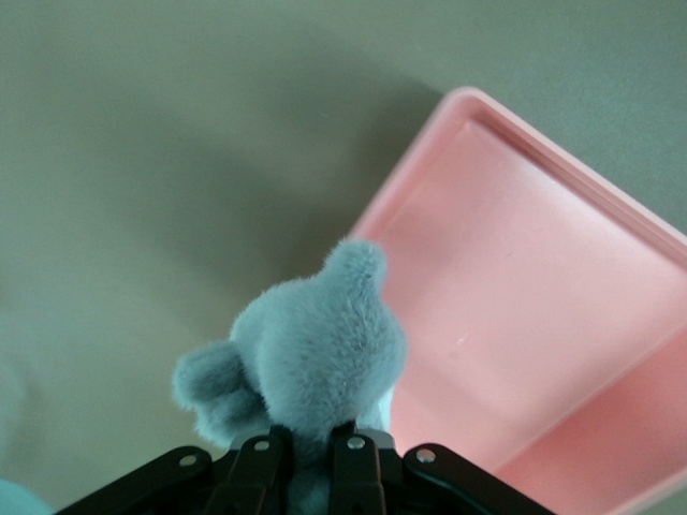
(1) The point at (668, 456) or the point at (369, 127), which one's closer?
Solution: The point at (668, 456).
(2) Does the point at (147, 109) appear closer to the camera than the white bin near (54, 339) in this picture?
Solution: No white bin in view, so I can't say.
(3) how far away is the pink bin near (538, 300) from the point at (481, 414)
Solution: 4.8 in.
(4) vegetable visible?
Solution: No.
